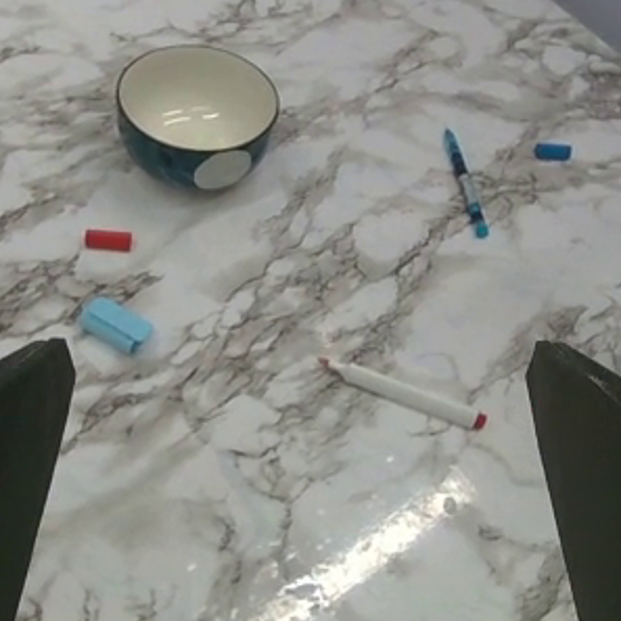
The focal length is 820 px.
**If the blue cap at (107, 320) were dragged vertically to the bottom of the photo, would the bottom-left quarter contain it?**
Yes.

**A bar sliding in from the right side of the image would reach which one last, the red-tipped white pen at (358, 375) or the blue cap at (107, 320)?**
The blue cap.

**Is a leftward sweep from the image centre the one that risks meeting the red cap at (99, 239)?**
Yes.

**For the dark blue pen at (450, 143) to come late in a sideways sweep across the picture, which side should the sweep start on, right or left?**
Left.

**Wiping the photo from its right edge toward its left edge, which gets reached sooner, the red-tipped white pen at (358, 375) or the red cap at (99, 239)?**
The red-tipped white pen.

